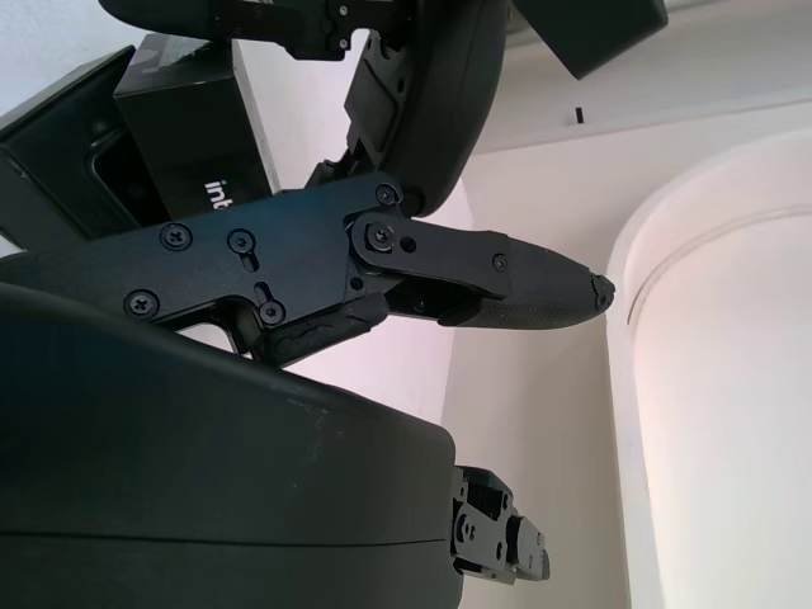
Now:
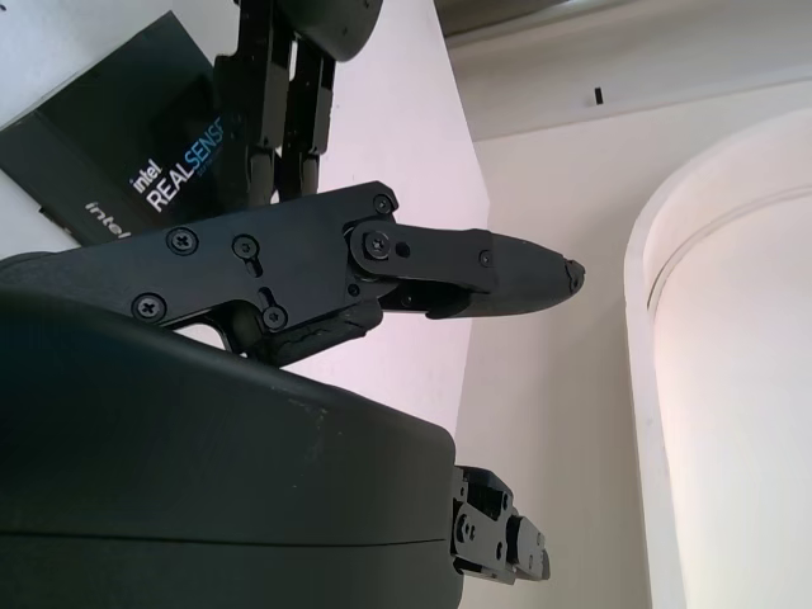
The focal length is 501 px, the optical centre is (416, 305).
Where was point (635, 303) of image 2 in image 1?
[615, 322]
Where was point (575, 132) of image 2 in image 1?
[557, 150]
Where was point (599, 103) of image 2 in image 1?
[580, 122]
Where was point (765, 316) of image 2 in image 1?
[742, 335]
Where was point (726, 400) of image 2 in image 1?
[704, 418]
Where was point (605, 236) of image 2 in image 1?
[587, 253]
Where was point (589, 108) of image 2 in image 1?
[570, 127]
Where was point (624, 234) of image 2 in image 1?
[605, 251]
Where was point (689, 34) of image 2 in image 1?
[668, 58]
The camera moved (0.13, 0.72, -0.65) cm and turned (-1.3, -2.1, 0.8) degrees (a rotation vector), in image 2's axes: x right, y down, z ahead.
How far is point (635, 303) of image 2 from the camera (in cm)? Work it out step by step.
In image 1: (615, 322)
Lens distortion: small
With the camera's turn undone = (615, 322) rotated by (1.3, 2.1, -0.8) degrees = (637, 308)
Shift in y = 308 - 303 = 5 px, too small to triangulate
Depth ≈ 88.1 cm
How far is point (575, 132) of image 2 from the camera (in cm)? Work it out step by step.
In image 1: (557, 150)
Lens distortion: small
With the camera's turn undone = (557, 150) rotated by (1.3, 2.1, -0.8) degrees = (576, 134)
Shift in y = 134 - 132 = 2 px, too small to triangulate
Depth ≈ 132.8 cm
